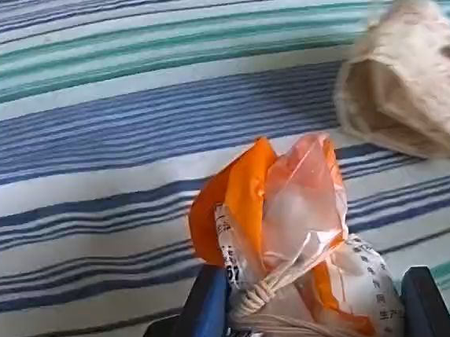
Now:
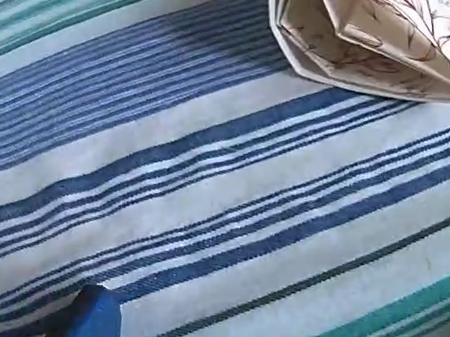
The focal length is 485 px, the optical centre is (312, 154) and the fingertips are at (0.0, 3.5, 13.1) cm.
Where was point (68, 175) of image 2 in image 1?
[185, 178]
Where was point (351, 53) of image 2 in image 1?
[382, 121]
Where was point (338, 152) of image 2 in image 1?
[374, 184]
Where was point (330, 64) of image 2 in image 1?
[368, 127]
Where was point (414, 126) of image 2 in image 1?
[422, 173]
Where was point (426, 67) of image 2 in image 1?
[433, 136]
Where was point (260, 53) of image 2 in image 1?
[318, 113]
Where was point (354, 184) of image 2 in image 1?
[384, 204]
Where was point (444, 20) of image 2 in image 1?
[447, 106]
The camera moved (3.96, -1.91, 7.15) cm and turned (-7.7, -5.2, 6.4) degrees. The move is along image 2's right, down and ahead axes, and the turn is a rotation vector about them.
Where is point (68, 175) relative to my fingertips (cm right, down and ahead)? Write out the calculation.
In image 1: (185, 178)
Lens distortion: too large to triangulate
Depth by eye ~ 13.8 cm
Right of the camera ~ -7.6 cm
Down from the camera ~ 0.7 cm
Offset = (right, down, depth) - fingertips = (-7.6, 0.7, 13.8) - (0.0, 3.5, 13.1) = (-7.6, -2.8, 0.7) cm
Between the fingers? no
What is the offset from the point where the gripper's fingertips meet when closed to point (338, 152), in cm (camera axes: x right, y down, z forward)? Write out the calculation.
In image 1: (374, 184)
Lens distortion: small
With the camera's turn undone = (374, 184) rotated by (7.7, 5.2, -6.4) degrees = (419, 109)
Shift in x = 419 - 338 = 81 px
Pixels from centre = 419 - 312 = 107 px
Depth = (focal length * move right - pixels from centre * move ahead) / shift = (485 * 3.96 - 107 * 7.15) / 81 = (1920.6 - 765.05) / 81 = 1155.55 / 81 = 14.3 cm
Right of the camera = (x - centre x) * depth / focal length = (338 - 312) * 14.3 / 485 = 0.8 cm
Down from the camera = (y - centre y) * depth / focal length = (152 - 154) * 14.3 / 485 = -0.1 cm
Offset = (right, down, depth) - fingertips = (0.8, -0.1, 14.3) - (0.0, 3.5, 13.1) = (0.8, -3.6, 1.2) cm
Between the fingers? no
